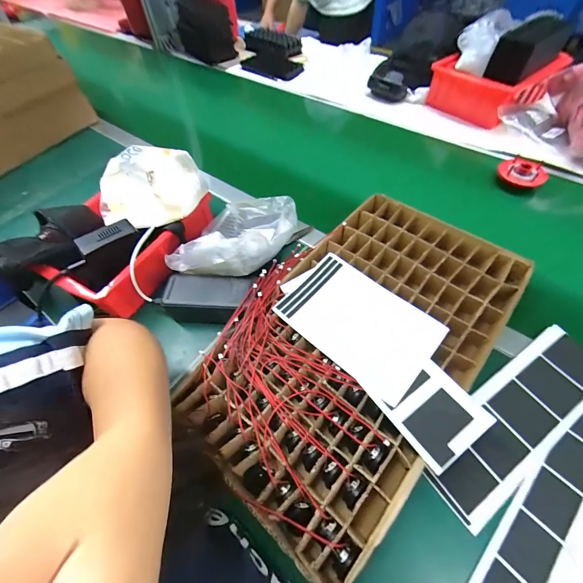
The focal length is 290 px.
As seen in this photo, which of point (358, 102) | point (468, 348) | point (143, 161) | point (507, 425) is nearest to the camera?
point (507, 425)

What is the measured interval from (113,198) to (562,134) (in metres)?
0.963

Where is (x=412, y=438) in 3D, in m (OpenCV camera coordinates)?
(0.120, 0.146, 0.292)

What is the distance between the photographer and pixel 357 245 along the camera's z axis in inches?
17.85

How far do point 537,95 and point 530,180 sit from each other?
39.7cm

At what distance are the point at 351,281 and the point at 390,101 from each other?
0.786 metres

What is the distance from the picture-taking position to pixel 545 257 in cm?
90.1

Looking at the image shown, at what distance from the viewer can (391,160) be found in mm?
1002

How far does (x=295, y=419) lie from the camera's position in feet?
1.010

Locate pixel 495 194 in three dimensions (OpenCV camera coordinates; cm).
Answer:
(61.1, -29.2, 88.2)

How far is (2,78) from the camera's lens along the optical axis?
0.547 metres

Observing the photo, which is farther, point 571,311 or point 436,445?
point 571,311

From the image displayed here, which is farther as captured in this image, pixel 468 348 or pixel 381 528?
pixel 468 348

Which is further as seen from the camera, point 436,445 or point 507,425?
point 507,425

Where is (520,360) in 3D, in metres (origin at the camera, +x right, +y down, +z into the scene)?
(0.294, 0.088, 0.377)

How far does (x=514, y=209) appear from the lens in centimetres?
89.3

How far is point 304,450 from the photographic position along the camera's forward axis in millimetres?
305

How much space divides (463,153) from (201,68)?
0.814 m

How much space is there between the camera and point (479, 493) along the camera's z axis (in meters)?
0.300

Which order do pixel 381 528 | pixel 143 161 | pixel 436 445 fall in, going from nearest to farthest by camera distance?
pixel 381 528, pixel 436 445, pixel 143 161

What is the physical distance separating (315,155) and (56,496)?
3.704 feet

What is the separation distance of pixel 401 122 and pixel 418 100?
0.074m

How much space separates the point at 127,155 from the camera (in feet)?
1.415
